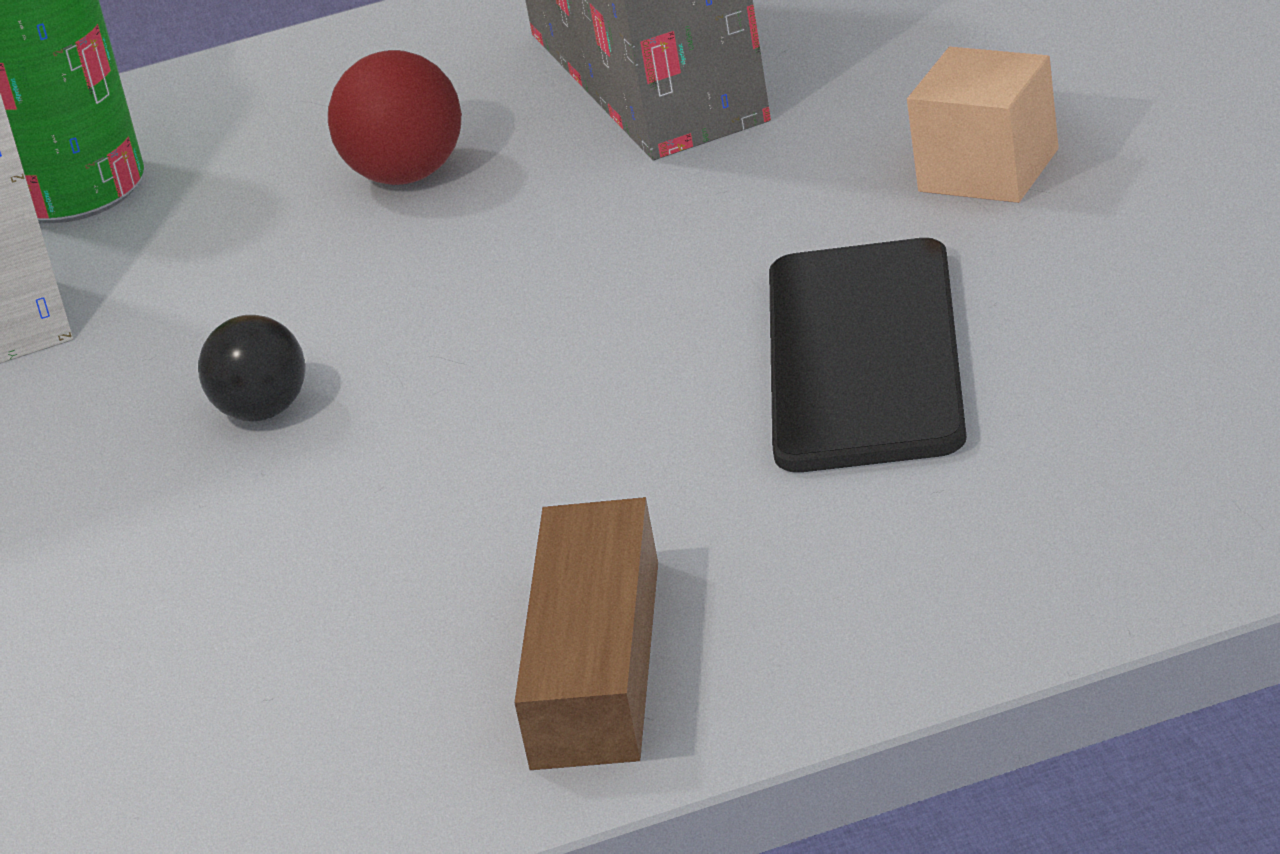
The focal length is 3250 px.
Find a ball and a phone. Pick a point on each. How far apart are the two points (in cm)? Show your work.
Ball: pixel (251, 367), depth ≈ 128.2 cm
Phone: pixel (864, 356), depth ≈ 126.4 cm
Offset across the image ≈ 24.0 cm
Depth offset = 128.2 - 126.4 = 1.8 cm
Total distance = √(offset across the image² + depth offset²) = √(24.0² + 1.8²) = 24.1 cm
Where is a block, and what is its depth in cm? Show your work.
Pixel: (588, 635)
Edge pixels: (525, 628), (650, 639)
Apparent span = √((650 - 525)² + (639 - 628)²) = 125 px
Real span ≈ 4.5 cm
Distance = focal length × real span / apparent span = 3250 × 4.5 / 125 = 117.0 cm
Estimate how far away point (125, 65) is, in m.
3.467
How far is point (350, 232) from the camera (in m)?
1.427
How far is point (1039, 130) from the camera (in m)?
1.367
